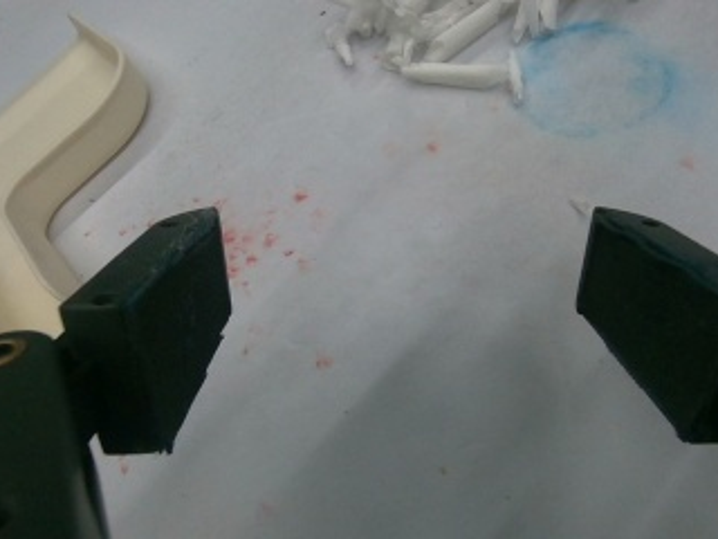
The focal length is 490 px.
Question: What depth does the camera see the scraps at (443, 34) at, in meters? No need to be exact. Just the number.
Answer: 0.17

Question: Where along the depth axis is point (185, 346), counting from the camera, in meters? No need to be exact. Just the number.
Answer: 0.09

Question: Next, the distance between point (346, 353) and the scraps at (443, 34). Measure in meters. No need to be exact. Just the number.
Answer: 0.11

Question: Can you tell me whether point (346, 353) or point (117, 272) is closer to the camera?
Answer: point (117, 272)

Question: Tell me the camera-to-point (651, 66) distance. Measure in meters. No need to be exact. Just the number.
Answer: 0.14

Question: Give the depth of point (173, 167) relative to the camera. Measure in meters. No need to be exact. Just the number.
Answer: 0.19

